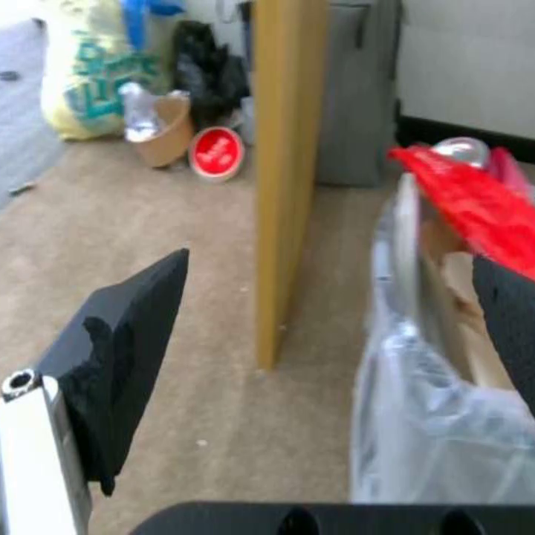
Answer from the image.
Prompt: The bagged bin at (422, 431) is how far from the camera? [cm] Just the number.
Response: 24.2

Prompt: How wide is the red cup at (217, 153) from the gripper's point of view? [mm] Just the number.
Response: 133

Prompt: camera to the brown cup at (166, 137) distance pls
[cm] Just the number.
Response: 89.0

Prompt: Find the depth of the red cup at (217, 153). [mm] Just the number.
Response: 918

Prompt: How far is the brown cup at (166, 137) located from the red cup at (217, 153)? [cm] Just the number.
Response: 12.5

